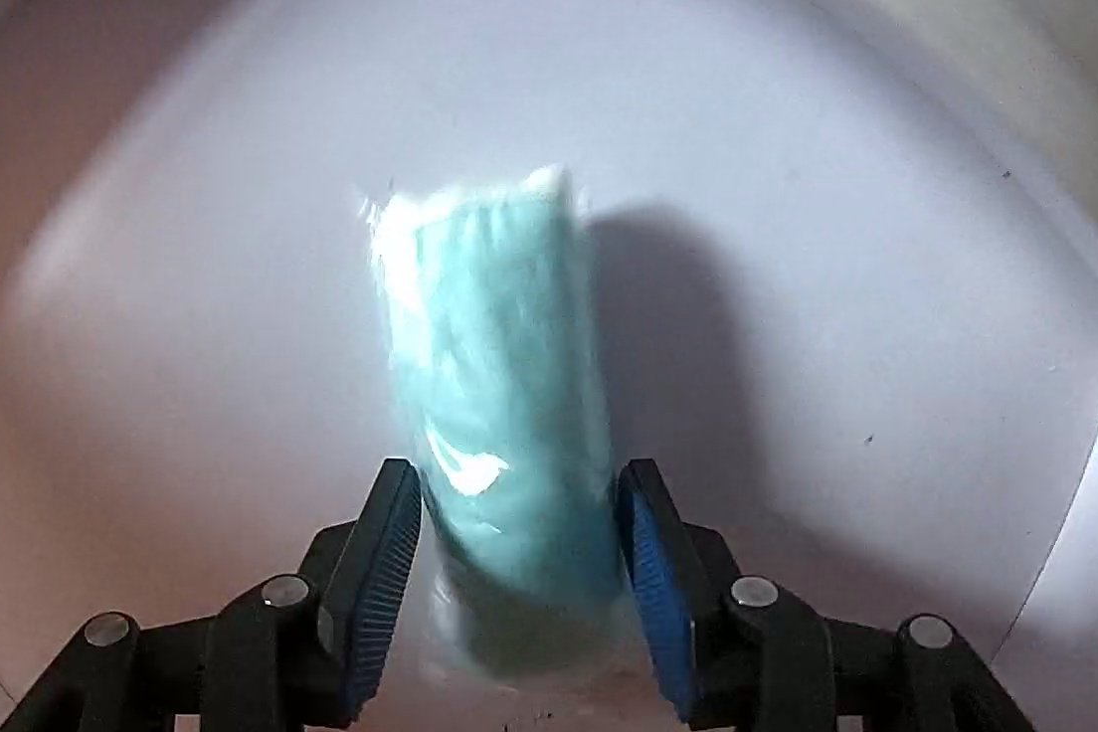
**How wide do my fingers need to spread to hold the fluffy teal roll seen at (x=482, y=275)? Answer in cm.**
3.6 cm

